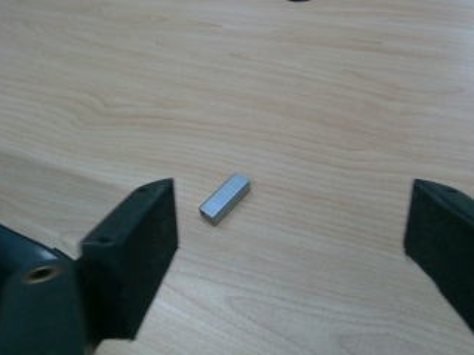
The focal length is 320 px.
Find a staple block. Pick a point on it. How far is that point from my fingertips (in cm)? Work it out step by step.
Where the fingertips would meet: pixel (288, 196), depth ≈ 11.2 cm
Staple block: pixel (224, 198), depth ≈ 20.0 cm
Ahead = object depth - fingertip depth = 20.0 - 11.2 = 8.8 cm
Right of the fingertips ≈ -3.3 cm
Down from the fingertips ≈ 0.7 cm
Straight-line distance = sqrt(ahead^2 + right^2 + down^2) = sqrt(8.8^2 + (-3.3)^2 + 0.7^2) = 9.4 cm
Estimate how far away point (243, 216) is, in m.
0.20
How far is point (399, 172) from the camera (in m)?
0.22
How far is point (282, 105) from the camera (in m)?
0.27
